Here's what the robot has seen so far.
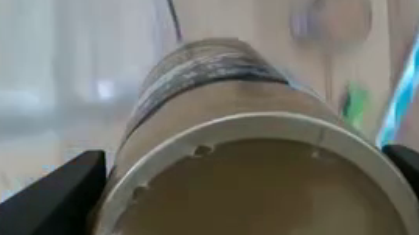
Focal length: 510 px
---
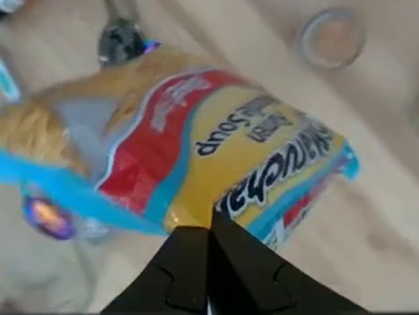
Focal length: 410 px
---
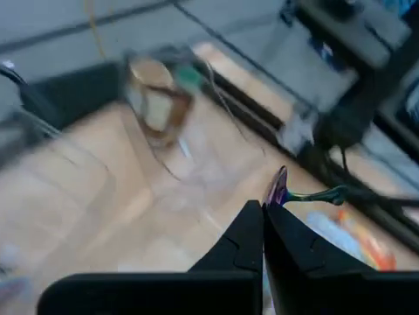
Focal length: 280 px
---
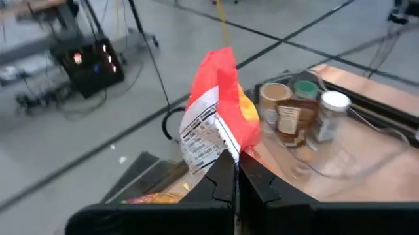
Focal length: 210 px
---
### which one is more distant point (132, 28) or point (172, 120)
point (132, 28)

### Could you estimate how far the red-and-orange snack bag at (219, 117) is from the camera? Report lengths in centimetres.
10.6 cm

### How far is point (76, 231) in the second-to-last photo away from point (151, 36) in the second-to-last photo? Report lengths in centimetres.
199.3 cm

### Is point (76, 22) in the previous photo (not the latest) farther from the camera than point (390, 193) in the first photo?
yes

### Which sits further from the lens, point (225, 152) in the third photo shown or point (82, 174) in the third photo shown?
point (225, 152) in the third photo shown

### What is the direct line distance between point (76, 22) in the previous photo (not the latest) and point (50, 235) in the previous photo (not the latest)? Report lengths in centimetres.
195.8 cm

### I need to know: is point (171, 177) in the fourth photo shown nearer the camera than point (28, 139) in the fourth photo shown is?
yes

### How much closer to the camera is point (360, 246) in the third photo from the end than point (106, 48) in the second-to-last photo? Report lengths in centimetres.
151.9 cm

